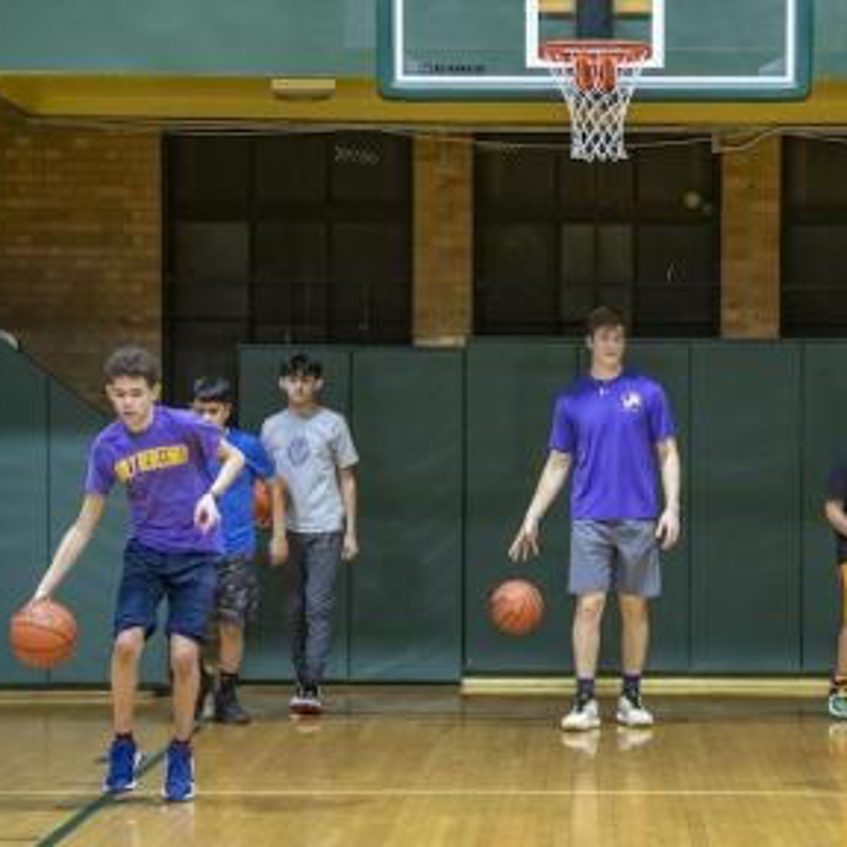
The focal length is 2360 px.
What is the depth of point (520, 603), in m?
13.195
